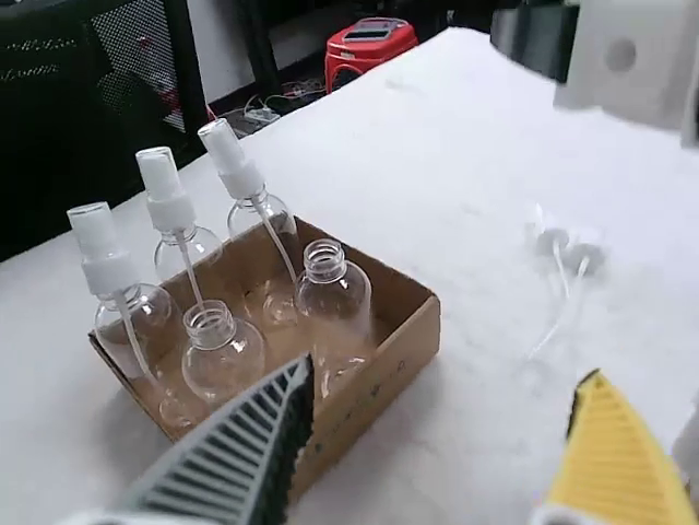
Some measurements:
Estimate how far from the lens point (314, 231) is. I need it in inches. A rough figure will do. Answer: The camera is 14 in from point (314, 231).
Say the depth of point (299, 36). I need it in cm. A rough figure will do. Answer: 261 cm.
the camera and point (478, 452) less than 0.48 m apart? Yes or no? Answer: Yes.
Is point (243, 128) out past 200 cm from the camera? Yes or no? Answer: Yes.
